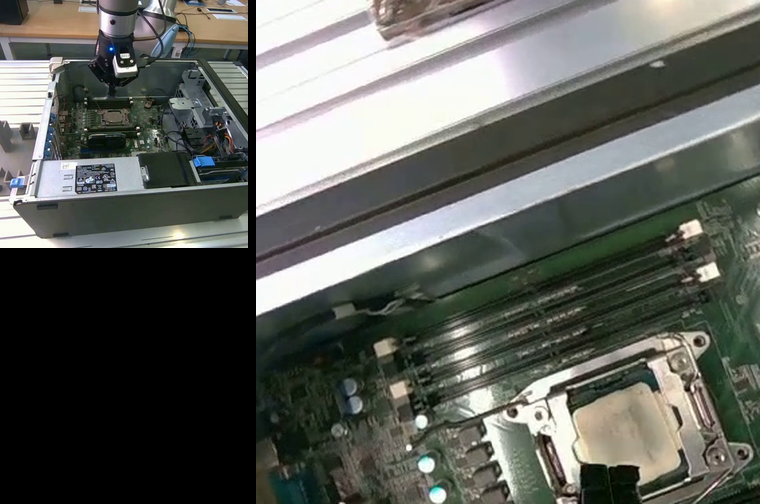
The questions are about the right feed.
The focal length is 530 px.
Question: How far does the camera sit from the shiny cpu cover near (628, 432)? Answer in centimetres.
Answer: The camera is 23.1cm from the shiny cpu cover near (628, 432).

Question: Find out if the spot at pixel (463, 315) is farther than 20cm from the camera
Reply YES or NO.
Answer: YES

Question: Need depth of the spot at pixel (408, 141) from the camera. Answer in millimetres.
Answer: The spot at pixel (408, 141) sits about 302mm away.

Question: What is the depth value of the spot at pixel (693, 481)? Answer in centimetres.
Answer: Roughly 22.8cm from the viewpoint.

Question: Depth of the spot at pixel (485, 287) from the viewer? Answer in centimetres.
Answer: It's about 25.6cm away.

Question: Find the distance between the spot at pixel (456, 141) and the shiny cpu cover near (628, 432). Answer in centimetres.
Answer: Best guess: 17.3cm.

